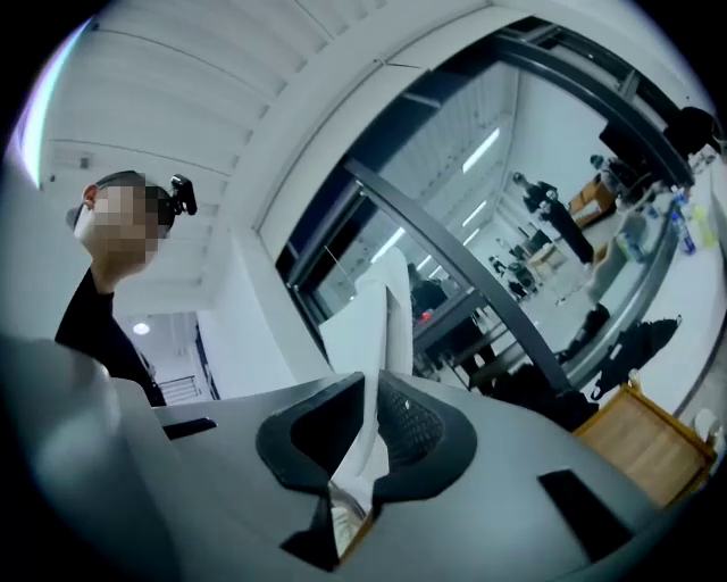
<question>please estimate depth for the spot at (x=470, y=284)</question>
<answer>Looks like 24.9in.</answer>
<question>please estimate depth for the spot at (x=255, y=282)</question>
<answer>Looks like 39.6in.</answer>
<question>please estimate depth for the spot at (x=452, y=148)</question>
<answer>Looks like 94.1in.</answer>
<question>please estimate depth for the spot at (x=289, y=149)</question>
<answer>Looks like 40.0in.</answer>
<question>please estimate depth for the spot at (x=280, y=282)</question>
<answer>Looks like 45.7in.</answer>
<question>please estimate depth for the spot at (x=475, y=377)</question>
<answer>Looks like 48.5in.</answer>
